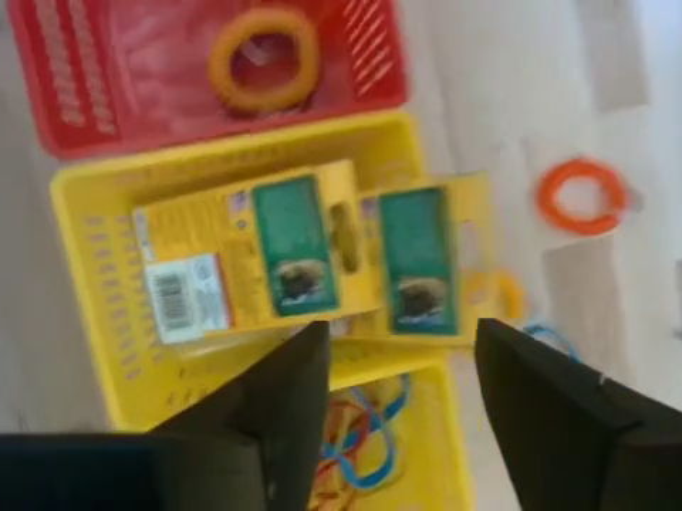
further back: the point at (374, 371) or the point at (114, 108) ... the point at (114, 108)
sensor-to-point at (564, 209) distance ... 27 cm
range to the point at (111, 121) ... 24 cm
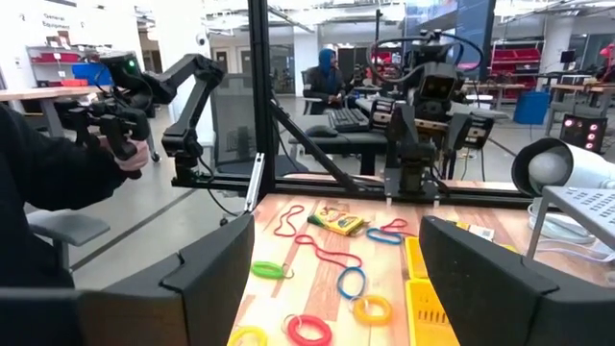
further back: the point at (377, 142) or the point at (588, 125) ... the point at (588, 125)
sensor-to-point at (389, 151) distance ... 105 cm
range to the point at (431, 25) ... 121 cm
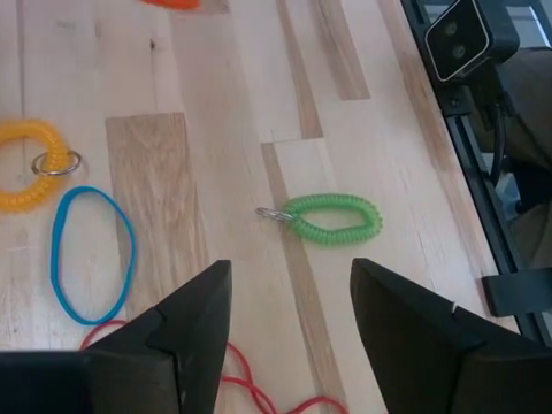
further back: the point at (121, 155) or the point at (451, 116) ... the point at (451, 116)
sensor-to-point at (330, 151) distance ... 24 cm
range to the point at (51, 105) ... 21 cm
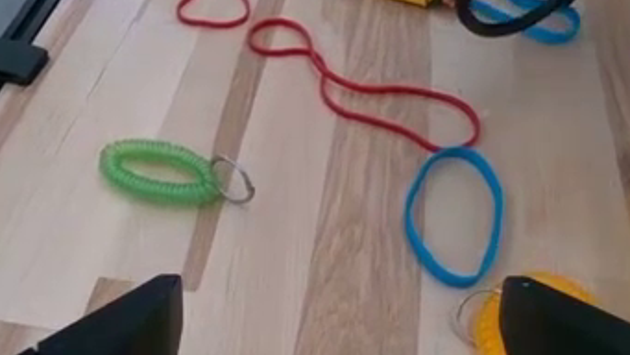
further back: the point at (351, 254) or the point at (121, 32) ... the point at (121, 32)
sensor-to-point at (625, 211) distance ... 27 cm
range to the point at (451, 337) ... 23 cm
